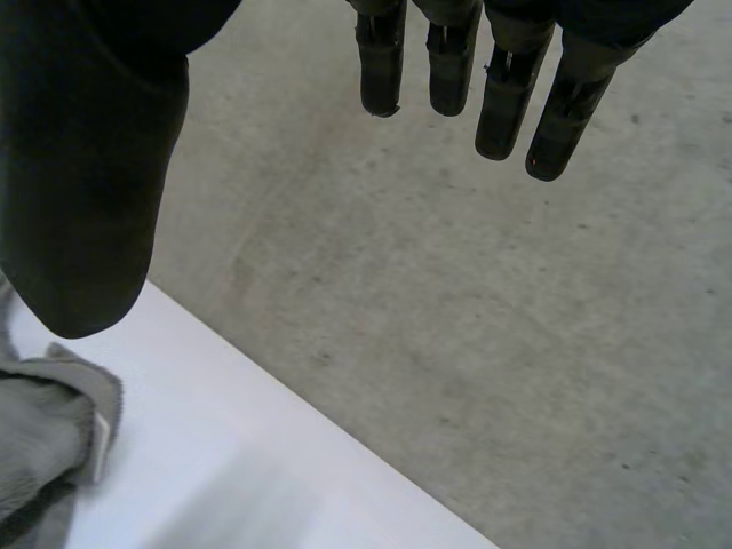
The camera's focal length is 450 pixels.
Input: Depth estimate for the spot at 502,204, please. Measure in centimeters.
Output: It's about 62.0 centimetres away.
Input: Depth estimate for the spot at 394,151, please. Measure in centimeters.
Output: It's about 64.2 centimetres away.
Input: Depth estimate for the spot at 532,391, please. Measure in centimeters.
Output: It's about 63.1 centimetres away.
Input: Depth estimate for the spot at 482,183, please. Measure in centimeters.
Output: It's about 62.2 centimetres away.
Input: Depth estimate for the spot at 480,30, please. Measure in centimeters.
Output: It's about 61.3 centimetres away.
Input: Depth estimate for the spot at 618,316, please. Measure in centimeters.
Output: It's about 60.2 centimetres away.
